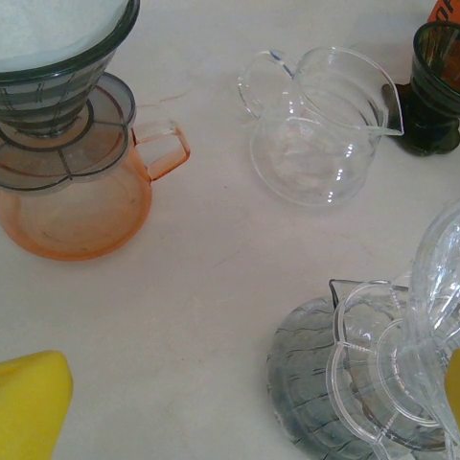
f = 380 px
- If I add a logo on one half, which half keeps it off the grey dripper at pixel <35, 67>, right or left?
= right
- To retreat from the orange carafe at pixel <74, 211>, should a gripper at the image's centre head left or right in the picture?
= right
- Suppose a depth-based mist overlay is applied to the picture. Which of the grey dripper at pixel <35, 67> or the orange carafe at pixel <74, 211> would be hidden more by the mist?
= the orange carafe
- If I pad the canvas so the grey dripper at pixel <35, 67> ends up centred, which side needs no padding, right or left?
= right
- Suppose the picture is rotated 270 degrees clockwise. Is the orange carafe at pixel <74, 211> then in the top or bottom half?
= bottom
